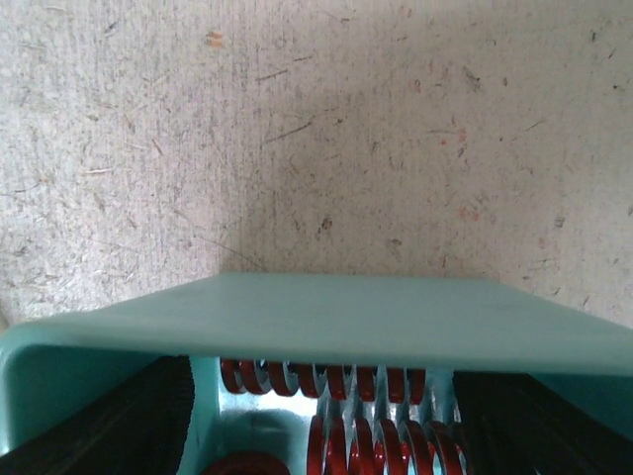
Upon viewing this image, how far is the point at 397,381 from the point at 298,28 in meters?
0.106

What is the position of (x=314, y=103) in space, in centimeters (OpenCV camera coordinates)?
(0.0, -4.0, 11.7)

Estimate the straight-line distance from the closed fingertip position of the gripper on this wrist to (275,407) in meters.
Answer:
0.042

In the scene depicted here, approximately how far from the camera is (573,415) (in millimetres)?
61

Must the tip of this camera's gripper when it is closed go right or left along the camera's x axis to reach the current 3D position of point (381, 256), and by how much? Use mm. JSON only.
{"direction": "right", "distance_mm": 20}

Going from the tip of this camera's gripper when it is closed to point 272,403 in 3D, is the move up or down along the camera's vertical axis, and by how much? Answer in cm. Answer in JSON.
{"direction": "down", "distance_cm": 2.3}

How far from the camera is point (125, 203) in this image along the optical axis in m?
0.126

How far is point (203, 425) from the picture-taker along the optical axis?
124 mm

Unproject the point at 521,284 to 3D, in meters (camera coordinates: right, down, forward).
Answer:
(0.064, 0.015, 0.118)

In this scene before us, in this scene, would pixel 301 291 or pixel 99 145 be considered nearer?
pixel 301 291

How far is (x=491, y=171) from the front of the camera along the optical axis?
11.5 cm

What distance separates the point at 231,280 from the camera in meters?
0.108

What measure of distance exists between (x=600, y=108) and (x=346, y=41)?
0.250 ft

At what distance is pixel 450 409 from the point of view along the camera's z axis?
116 millimetres

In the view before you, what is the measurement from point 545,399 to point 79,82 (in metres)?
0.151

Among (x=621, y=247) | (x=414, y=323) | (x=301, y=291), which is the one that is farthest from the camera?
(x=621, y=247)

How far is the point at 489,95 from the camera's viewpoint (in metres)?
0.112

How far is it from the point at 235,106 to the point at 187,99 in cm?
1.6

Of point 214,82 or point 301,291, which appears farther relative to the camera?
point 214,82

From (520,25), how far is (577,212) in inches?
2.24

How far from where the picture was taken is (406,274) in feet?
0.395

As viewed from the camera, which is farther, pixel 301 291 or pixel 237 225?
pixel 237 225

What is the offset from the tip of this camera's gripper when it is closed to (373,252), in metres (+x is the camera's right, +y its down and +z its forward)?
(0.018, -0.028, 0.025)

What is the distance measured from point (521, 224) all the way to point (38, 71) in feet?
0.529

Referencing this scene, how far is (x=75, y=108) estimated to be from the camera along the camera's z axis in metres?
0.124

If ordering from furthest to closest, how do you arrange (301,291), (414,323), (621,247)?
(621,247), (301,291), (414,323)

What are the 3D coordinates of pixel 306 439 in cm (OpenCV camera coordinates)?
(-0.2, 6.8, 12.7)
